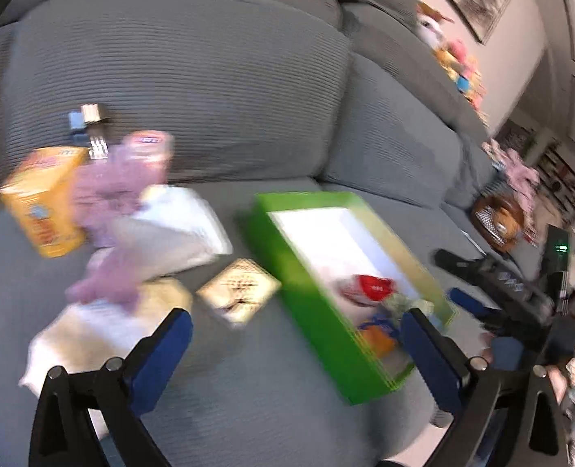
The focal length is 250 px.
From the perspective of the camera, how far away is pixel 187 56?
0.28 meters

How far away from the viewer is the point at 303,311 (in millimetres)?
263

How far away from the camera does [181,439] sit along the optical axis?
149 mm

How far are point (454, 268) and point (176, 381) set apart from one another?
27.2cm

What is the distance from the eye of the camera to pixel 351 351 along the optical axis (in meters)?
0.21

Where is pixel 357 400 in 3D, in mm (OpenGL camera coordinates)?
(72, -174, -210)

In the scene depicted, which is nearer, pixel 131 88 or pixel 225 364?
pixel 225 364

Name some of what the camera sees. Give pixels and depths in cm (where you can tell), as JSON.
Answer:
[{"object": "orange carton", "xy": [42, 201]}, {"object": "red-and-white sock", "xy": [374, 289], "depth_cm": 31.2}, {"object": "white floor", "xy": [426, 446]}]

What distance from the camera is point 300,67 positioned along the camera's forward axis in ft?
1.20

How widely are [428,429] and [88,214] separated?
0.51 meters

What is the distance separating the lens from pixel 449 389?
5.8cm

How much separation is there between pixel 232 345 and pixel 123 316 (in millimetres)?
116

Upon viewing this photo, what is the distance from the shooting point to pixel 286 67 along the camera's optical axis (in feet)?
1.16

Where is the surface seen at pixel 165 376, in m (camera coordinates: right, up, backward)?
(-0.047, -0.053, -0.075)

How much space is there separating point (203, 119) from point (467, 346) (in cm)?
62.3

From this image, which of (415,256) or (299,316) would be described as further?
(415,256)

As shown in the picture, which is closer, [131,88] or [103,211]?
[103,211]

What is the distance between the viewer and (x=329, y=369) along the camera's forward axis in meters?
0.24
